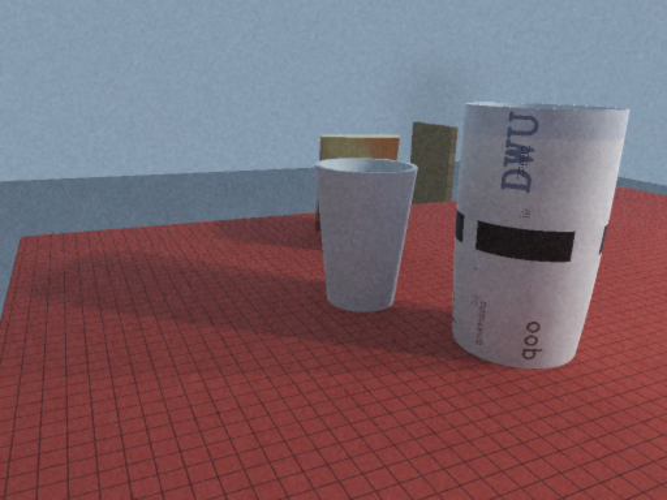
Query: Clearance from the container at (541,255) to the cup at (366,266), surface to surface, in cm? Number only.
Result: 3.3
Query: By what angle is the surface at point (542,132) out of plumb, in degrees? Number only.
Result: 0
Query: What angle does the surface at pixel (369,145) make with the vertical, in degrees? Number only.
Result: 11
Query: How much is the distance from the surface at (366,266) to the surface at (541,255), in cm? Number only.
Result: 11.4
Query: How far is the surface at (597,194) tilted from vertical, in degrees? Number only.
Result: 1
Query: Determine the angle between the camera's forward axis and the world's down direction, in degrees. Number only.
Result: 73
